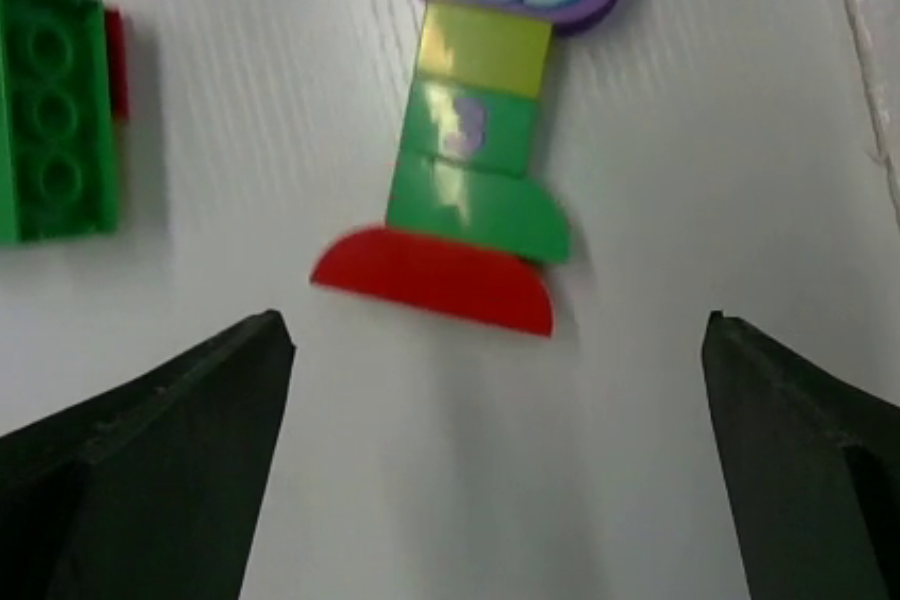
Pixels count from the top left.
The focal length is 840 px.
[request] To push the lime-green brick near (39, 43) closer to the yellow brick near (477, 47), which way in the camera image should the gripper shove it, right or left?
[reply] right
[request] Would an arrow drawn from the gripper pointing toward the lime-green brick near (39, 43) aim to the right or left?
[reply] left
